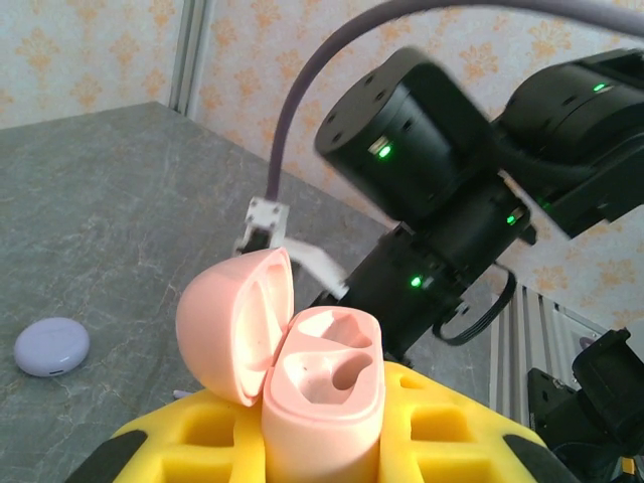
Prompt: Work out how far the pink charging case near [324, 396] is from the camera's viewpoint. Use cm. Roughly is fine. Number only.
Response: 7

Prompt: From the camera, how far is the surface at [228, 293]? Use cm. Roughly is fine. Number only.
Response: 6

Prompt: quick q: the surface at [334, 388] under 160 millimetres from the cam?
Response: yes

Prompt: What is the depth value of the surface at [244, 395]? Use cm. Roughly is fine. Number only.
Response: 6

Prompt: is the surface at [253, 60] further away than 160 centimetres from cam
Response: no

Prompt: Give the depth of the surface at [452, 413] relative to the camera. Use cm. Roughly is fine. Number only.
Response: 7

